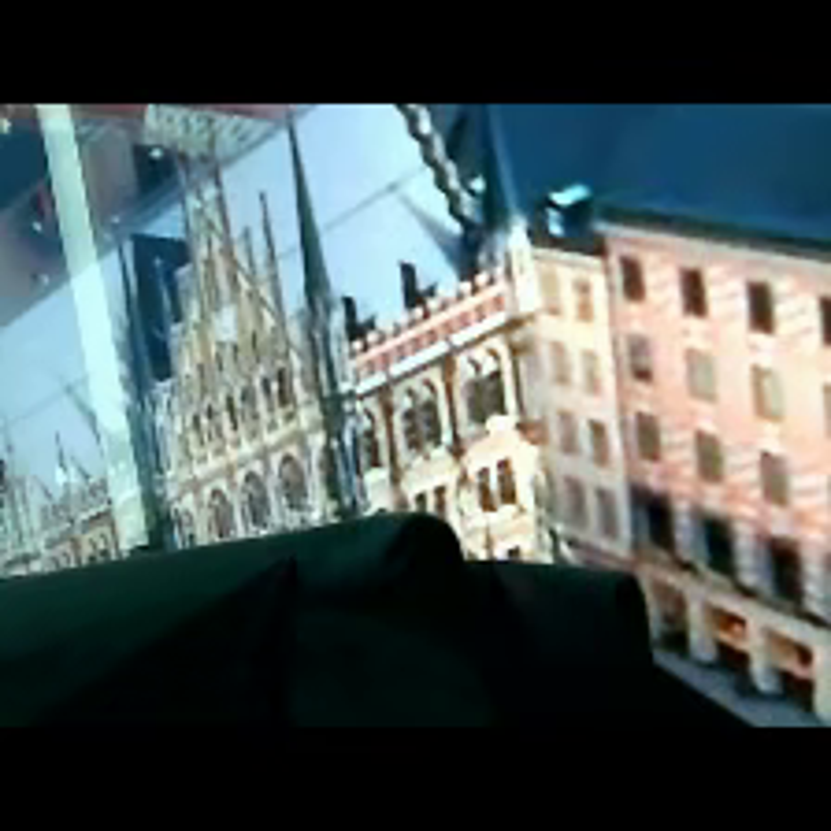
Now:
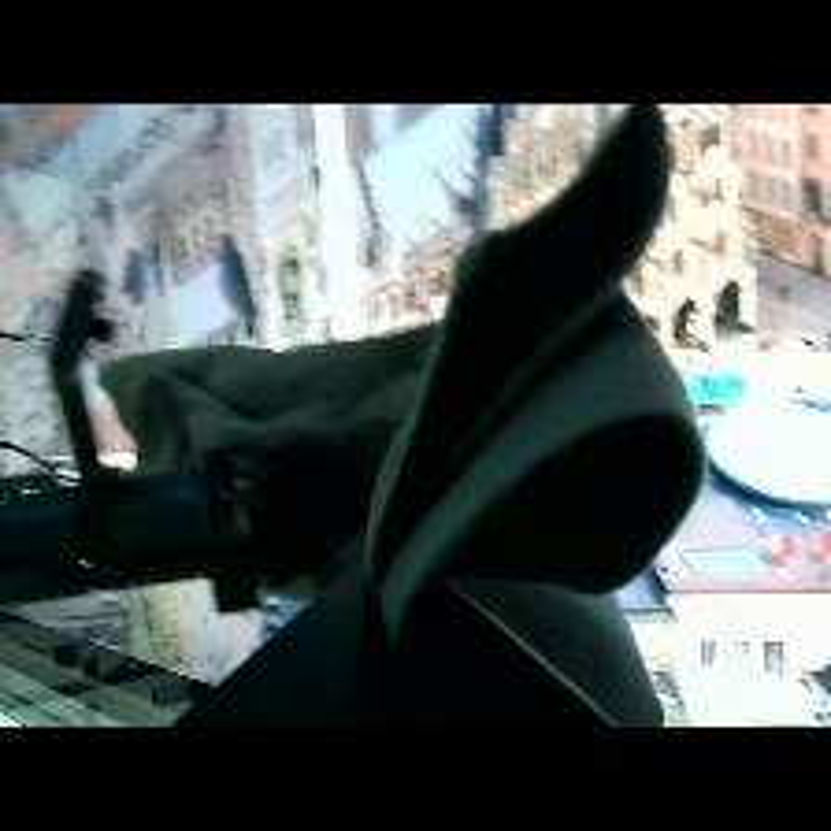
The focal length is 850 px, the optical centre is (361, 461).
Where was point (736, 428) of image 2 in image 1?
out of view
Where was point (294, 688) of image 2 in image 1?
on the gripper
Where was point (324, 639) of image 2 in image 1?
on the gripper
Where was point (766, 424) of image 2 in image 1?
out of view
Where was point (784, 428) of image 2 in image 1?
out of view
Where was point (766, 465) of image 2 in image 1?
out of view
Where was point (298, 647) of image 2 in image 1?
on the gripper
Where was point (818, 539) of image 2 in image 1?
out of view
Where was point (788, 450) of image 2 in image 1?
out of view
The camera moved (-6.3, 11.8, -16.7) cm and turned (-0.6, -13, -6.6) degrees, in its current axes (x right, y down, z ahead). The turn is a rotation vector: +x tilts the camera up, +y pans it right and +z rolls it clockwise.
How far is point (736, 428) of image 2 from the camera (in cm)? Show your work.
Match in image 1: out of view, so can't triangulate
Depth ≈ 33.9 cm
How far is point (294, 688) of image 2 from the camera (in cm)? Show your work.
Match in image 1: it moves with the camera, so can't triangulate
Depth ≈ 11.0 cm
